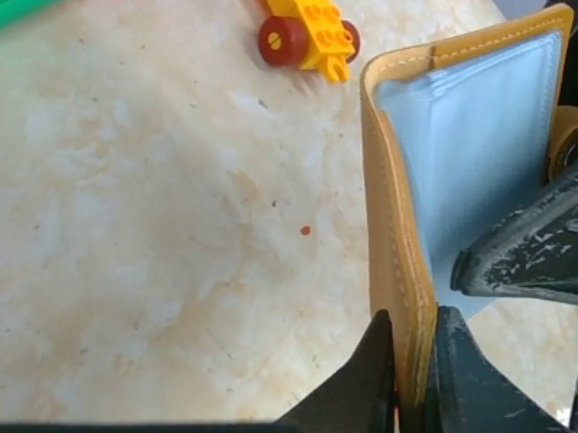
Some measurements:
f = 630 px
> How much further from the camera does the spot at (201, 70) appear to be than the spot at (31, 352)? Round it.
about 4 in
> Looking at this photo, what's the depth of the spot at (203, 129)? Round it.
about 13 in
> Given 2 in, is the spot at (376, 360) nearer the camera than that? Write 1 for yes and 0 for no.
0
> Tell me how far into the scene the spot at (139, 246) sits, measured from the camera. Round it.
about 11 in
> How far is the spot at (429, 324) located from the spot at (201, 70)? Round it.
about 10 in
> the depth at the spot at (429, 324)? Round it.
about 4 in
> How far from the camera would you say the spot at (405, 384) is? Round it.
about 4 in
